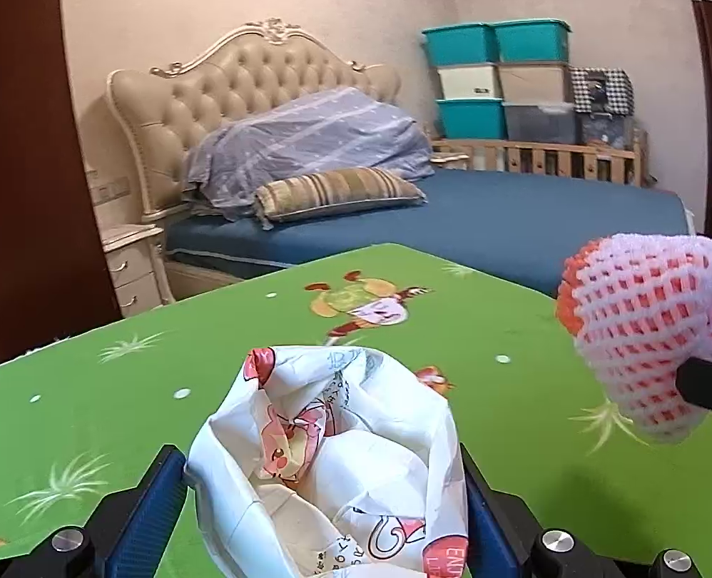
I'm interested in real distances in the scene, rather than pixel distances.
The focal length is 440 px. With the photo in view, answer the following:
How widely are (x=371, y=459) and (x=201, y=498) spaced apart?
4.3 cm

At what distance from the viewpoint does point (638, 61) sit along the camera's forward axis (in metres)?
2.884

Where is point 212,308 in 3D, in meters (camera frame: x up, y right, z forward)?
(-0.020, -0.159, 0.475)

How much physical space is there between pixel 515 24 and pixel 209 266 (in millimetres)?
2846

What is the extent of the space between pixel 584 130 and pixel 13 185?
3328 mm

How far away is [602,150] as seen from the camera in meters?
2.692

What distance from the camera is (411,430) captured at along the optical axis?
0.107 meters

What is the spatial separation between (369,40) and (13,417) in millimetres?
3294

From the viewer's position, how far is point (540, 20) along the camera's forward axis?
260.2cm

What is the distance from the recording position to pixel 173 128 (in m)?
1.837

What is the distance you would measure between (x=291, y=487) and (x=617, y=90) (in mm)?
3351

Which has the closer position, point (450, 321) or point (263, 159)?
point (450, 321)

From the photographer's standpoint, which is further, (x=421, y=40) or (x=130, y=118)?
(x=421, y=40)

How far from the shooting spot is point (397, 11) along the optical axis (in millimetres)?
3106

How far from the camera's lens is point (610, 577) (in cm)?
6.0

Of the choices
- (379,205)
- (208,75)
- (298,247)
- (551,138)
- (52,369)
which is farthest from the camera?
(551,138)

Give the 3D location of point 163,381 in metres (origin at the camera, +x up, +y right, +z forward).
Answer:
(-0.075, -0.159, 0.336)

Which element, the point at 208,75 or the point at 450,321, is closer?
the point at 450,321

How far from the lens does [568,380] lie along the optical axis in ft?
0.942

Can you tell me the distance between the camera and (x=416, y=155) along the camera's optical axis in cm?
230.5

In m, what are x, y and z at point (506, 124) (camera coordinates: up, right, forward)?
(1.321, 1.200, 3.195)

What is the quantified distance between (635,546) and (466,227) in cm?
110.9

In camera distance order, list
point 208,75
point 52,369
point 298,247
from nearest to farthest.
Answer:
point 52,369 → point 298,247 → point 208,75
